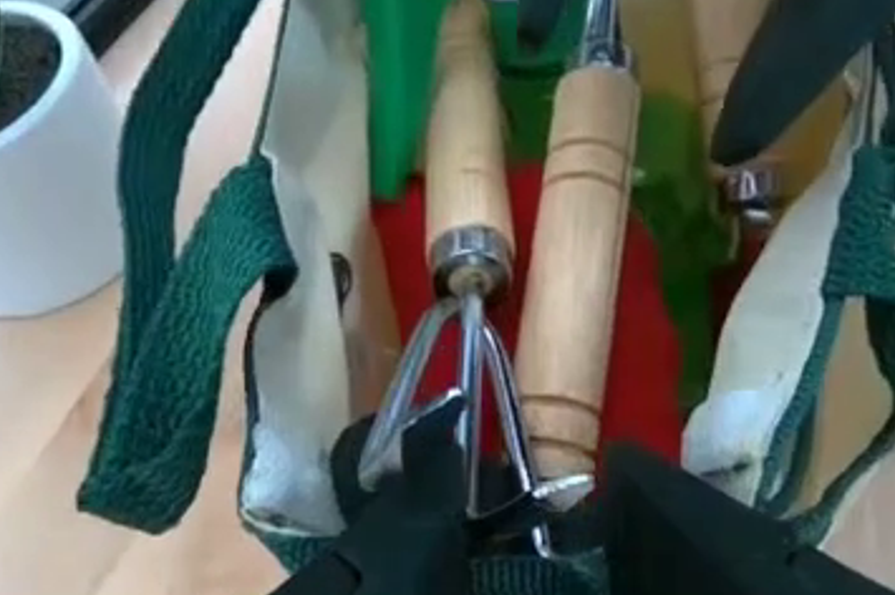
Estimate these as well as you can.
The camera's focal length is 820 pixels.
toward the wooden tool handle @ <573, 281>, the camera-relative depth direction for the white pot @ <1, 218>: closer
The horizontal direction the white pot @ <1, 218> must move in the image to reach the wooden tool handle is right.
